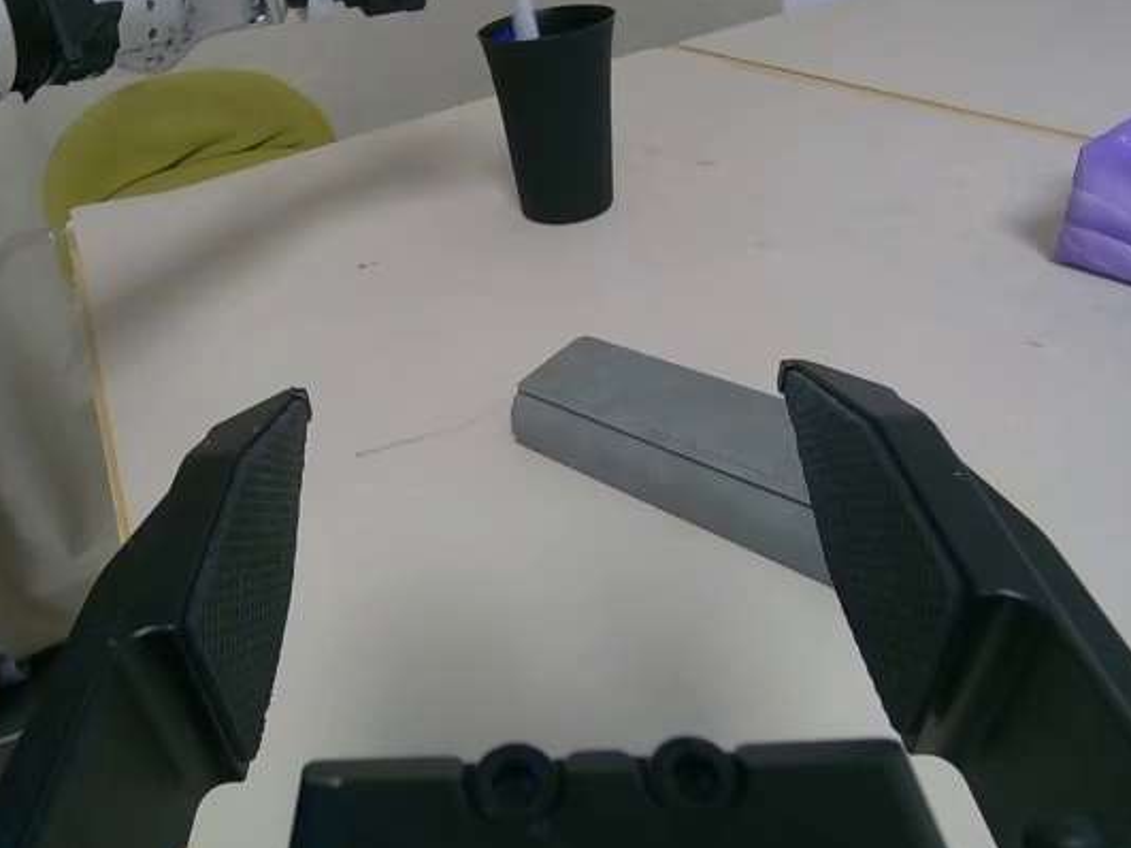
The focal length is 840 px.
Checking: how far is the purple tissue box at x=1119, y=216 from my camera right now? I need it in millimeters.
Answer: It's roughly 374 millimeters from the lens.
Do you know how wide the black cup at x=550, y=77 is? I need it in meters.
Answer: Somewhere near 0.066 meters.
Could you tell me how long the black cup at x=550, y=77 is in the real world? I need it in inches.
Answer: That's around 5.2 inches.
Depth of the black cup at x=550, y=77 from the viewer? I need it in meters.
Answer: The camera is 0.478 meters from the black cup at x=550, y=77.
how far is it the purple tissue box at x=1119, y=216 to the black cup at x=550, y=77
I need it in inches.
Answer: It comes to 11.3 inches.
